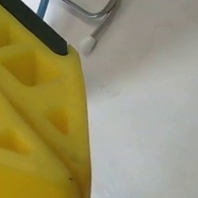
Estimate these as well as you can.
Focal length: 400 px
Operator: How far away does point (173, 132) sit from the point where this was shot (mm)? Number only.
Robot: 255
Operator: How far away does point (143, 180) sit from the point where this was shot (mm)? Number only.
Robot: 260
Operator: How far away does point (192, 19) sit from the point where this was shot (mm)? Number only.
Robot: 270
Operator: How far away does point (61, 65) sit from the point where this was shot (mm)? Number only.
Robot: 87
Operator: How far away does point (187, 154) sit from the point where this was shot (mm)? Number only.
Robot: 242
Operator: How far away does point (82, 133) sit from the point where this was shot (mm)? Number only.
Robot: 75
